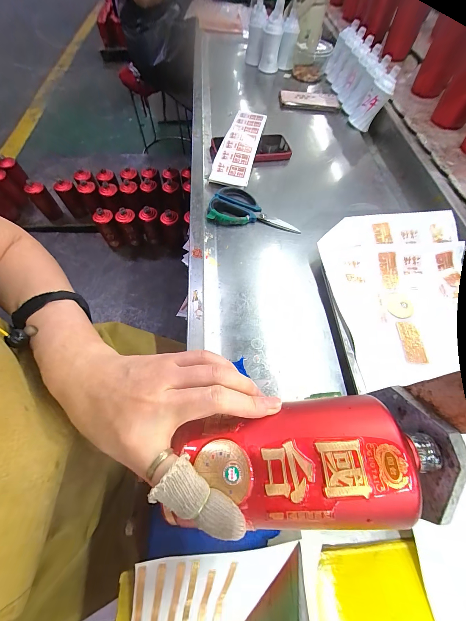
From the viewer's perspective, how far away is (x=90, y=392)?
18.6 cm

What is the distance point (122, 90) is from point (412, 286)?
2.48 m

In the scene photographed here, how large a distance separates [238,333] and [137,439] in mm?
197

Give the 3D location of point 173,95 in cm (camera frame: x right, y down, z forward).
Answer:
(-28.8, -104.9, 119.7)

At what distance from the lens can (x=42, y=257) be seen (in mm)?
287

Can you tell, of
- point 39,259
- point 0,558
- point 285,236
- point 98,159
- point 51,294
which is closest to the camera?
point 0,558

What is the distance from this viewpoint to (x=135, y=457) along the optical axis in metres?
0.16

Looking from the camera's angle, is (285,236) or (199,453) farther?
(285,236)

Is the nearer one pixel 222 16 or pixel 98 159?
pixel 222 16

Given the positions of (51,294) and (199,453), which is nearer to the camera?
(199,453)

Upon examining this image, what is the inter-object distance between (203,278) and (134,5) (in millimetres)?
1287

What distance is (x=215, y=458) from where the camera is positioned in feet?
0.55

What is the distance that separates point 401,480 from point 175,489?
0.439ft

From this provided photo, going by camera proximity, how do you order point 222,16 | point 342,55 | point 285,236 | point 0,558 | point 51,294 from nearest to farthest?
point 0,558, point 51,294, point 285,236, point 342,55, point 222,16

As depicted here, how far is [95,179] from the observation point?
44.44 inches

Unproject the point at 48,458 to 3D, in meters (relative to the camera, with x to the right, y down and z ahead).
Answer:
(-0.130, 0.105, 0.174)

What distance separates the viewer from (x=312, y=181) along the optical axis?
1.07m

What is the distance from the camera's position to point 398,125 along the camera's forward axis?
608mm

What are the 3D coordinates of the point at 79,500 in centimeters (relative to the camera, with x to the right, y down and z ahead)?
(-16.7, 20.6, 26.7)

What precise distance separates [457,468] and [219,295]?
294 mm

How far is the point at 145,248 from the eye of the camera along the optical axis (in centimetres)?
114.4

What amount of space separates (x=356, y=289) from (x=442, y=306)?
131 millimetres

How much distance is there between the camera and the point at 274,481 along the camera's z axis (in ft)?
0.51
